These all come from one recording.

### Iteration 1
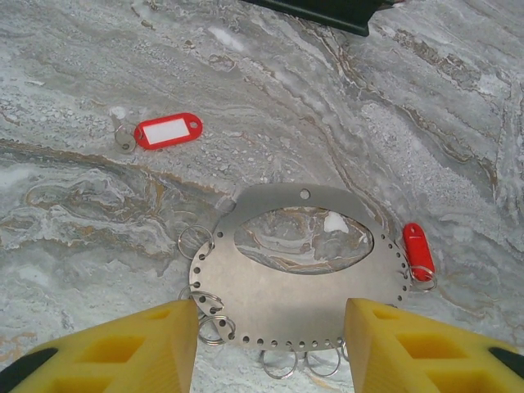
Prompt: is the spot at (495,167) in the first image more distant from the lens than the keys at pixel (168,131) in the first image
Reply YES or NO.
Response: YES


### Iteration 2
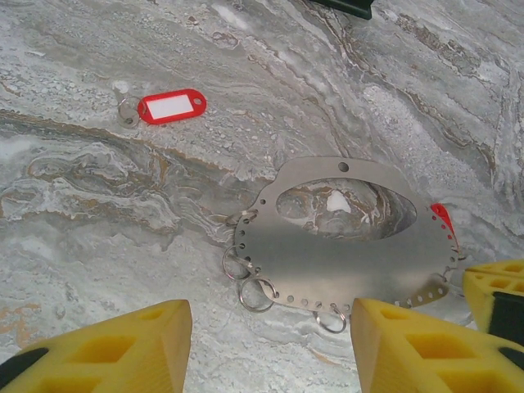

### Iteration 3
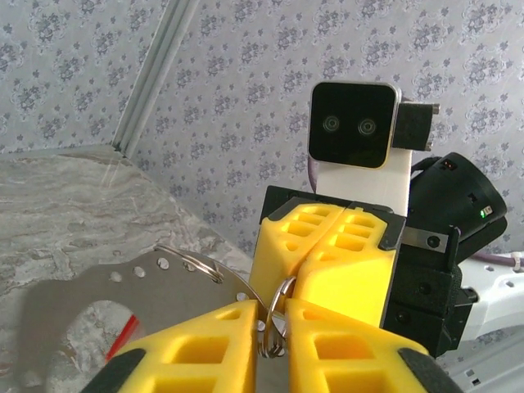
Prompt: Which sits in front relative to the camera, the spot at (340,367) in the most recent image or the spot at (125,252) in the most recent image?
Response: That would be the spot at (340,367) in the most recent image.

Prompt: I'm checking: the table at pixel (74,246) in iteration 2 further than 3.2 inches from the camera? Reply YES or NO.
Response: YES


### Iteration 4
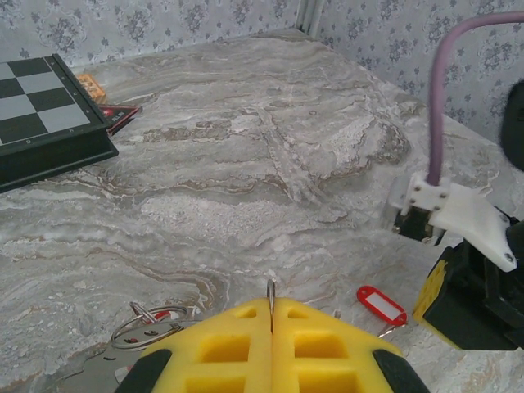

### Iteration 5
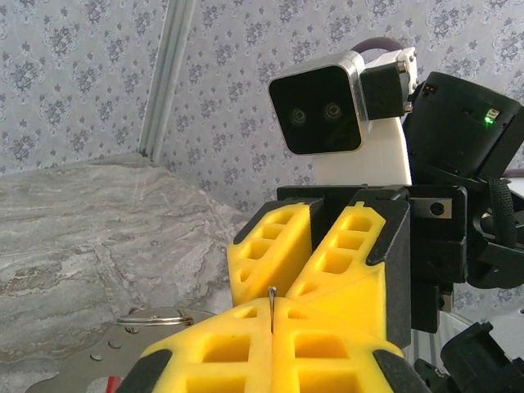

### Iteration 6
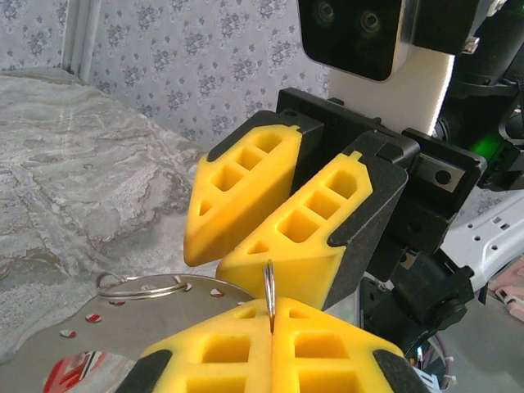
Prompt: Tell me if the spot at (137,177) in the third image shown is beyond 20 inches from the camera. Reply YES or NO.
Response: YES

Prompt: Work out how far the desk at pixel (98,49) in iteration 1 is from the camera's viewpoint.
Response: Estimated at 9.2 inches.

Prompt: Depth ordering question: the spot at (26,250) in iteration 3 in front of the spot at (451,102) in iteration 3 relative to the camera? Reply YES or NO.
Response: YES

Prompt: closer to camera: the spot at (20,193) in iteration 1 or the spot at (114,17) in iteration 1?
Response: The spot at (20,193) in iteration 1.

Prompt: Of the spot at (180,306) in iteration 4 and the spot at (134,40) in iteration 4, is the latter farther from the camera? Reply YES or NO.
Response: YES

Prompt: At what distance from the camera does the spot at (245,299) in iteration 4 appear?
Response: It's about 11.2 inches away.

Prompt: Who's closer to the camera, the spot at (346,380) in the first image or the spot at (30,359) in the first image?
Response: The spot at (30,359) in the first image is the nearer one.

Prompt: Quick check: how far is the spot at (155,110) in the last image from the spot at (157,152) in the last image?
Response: Around 8.9 inches.

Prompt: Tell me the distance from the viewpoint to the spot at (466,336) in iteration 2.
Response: I'd say 2.7 inches.

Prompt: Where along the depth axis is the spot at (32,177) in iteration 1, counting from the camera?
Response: Roughly 7.7 inches from the viewpoint.

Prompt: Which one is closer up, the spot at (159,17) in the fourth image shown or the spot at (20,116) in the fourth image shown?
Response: The closer one is the spot at (20,116) in the fourth image shown.

